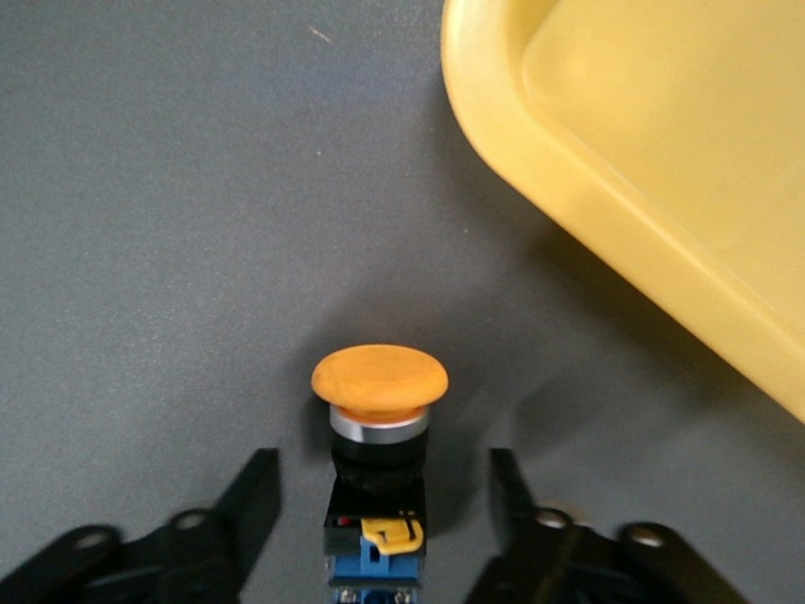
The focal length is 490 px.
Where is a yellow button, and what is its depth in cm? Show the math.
Position in the image: (370, 378)
Opposite edges: (312, 380), (447, 380)
Size in the image = 447 - 312 = 135 px
Actual size ~ 3.7 cm
Distance from the camera = focal length * actual size / size in the image = 490 * 3.7 / 135 = 13.4 cm
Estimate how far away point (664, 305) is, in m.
0.123
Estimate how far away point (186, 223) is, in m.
0.147
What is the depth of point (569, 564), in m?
0.098
